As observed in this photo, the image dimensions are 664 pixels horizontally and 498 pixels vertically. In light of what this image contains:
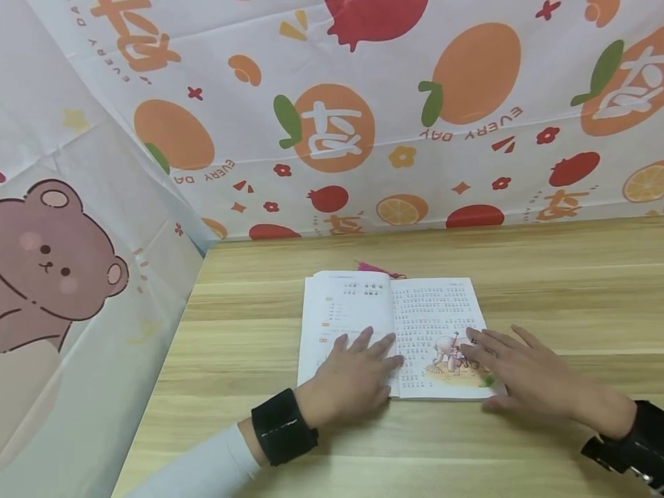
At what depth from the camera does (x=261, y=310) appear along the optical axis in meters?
0.586

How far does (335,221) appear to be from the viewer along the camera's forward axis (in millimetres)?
667

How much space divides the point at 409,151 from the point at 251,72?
26.2cm

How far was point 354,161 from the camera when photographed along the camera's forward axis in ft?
1.750

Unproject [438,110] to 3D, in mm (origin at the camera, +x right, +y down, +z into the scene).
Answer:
(150, -215, 462)

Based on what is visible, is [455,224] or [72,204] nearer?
[72,204]

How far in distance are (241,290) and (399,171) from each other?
1.229 ft

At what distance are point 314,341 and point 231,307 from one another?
18.3 centimetres

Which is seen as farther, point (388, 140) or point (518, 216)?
point (518, 216)

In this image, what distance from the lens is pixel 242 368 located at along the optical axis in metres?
0.507

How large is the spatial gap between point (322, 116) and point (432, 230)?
0.363m

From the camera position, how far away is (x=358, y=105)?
458 millimetres

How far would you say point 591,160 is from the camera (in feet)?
1.813

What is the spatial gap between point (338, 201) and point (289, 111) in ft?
0.678

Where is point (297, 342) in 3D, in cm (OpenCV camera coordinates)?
(-5.7, 16.8, 52.9)

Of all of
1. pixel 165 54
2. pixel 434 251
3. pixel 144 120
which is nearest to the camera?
pixel 165 54

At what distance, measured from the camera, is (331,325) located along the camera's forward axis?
0.527 m

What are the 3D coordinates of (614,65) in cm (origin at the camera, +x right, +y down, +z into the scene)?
(35.6, -25.7, 41.9)

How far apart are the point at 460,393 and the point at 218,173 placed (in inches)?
20.75

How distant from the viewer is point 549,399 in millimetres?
346

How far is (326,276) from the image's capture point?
1.904 feet

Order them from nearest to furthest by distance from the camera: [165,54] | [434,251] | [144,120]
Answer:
[165,54] → [144,120] → [434,251]

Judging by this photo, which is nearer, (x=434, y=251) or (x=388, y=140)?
(x=388, y=140)
